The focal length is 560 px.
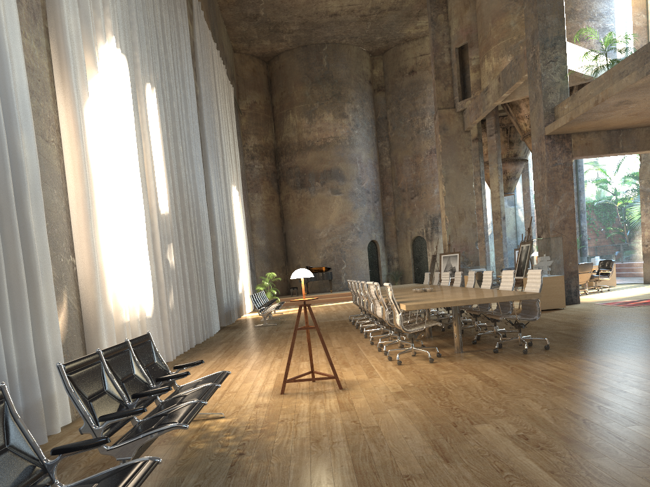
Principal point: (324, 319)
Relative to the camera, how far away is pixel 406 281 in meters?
27.5

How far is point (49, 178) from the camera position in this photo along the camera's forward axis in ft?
17.7

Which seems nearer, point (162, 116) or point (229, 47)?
point (162, 116)

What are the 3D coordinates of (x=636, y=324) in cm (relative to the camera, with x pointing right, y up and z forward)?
(479, -9, 856)

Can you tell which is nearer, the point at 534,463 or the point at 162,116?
the point at 534,463

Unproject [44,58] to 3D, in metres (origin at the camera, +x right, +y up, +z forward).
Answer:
(-2.78, 2.58, 5.52)

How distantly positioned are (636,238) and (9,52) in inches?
1551

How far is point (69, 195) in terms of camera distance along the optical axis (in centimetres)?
578

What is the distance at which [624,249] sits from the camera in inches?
1327

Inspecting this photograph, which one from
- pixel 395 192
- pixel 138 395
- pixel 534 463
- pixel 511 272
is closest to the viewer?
pixel 534 463

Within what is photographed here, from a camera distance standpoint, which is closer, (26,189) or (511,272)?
(26,189)

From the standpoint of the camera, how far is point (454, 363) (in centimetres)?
668

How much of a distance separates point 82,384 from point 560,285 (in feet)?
35.2

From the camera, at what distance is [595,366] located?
18.9 ft

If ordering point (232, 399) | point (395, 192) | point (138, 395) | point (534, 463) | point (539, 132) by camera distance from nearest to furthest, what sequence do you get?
point (534, 463)
point (138, 395)
point (232, 399)
point (539, 132)
point (395, 192)

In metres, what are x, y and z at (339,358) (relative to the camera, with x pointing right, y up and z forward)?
(0.21, -0.56, 7.87)

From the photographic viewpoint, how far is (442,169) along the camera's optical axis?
19378 millimetres

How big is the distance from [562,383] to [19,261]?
472cm

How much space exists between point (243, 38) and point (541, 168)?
16.4 metres

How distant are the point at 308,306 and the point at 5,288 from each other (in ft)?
9.24

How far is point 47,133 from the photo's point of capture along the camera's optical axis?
5.45m

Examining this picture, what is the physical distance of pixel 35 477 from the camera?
8.14 feet

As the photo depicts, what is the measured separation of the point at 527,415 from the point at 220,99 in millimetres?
15998
